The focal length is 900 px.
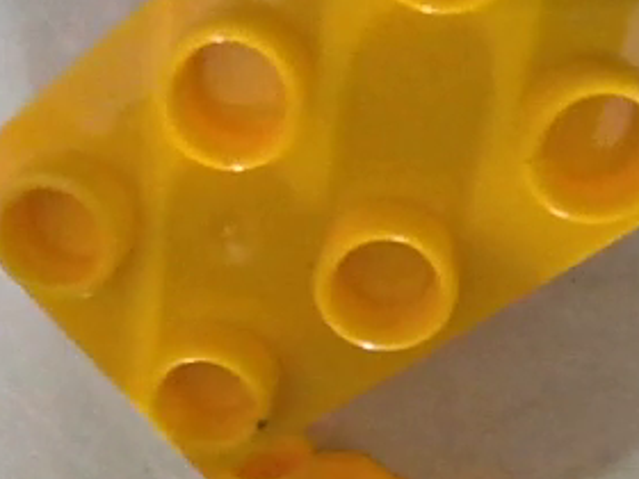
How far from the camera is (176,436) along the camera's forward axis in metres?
0.067

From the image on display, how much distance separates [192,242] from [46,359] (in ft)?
0.123

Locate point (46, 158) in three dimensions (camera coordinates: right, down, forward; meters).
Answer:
(-0.019, -0.006, 0.062)

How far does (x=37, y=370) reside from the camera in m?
0.093

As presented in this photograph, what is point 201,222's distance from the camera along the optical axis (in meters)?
0.062

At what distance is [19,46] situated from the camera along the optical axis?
79 mm

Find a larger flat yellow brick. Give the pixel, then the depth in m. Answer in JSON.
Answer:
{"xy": [350, 188], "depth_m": 0.060}

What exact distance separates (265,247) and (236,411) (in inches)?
0.53

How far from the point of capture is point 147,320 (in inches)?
2.58

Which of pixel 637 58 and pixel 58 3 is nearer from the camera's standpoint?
pixel 637 58

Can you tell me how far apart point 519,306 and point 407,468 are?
22 millimetres

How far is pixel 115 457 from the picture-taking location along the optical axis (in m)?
0.096

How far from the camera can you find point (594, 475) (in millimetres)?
92

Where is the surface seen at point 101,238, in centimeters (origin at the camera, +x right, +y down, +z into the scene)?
(-1.5, 0.0, 6.2)

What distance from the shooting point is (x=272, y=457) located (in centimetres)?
9.1
